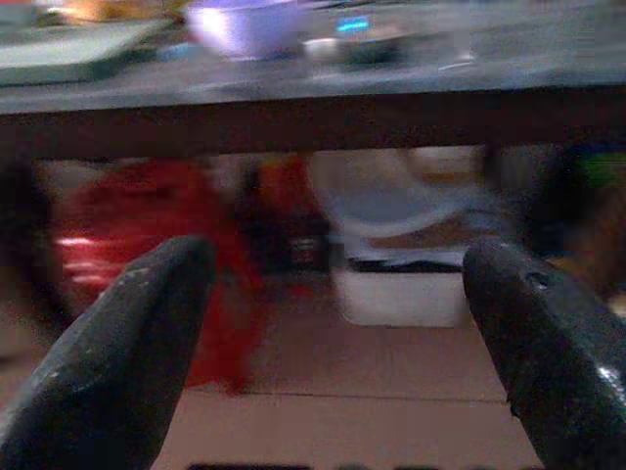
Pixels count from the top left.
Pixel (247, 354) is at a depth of 88.9 cm.
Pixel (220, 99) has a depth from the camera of 40.7 cm.
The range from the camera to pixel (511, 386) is 7.9 cm.
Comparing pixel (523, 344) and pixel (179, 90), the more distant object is pixel (179, 90).
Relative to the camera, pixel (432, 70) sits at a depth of 39.9 cm.
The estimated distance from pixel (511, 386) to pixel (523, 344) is 1.1 cm.
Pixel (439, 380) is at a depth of 87.8 cm.
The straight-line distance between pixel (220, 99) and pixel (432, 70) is 21.6 cm.
